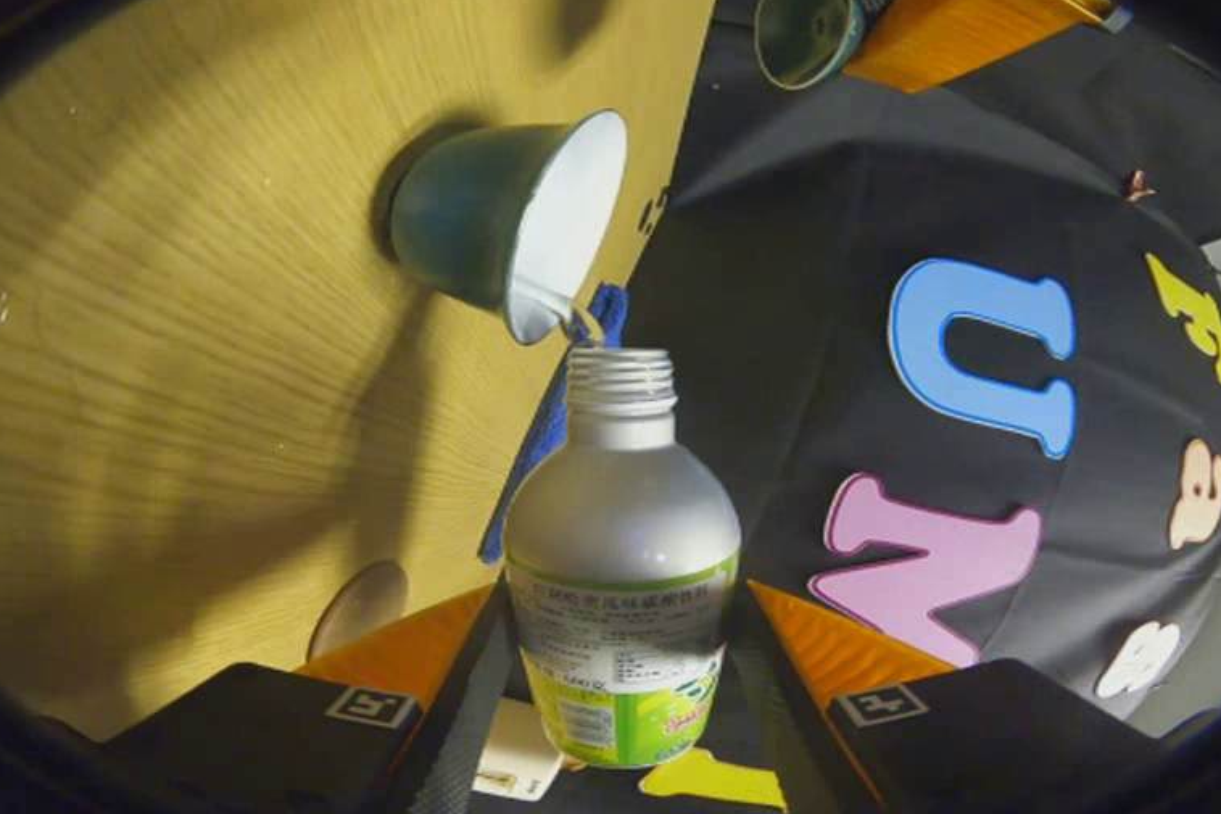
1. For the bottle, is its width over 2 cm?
Yes.
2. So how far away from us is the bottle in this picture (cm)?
11.4 cm.
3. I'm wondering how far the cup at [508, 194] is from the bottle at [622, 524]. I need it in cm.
8.4 cm.
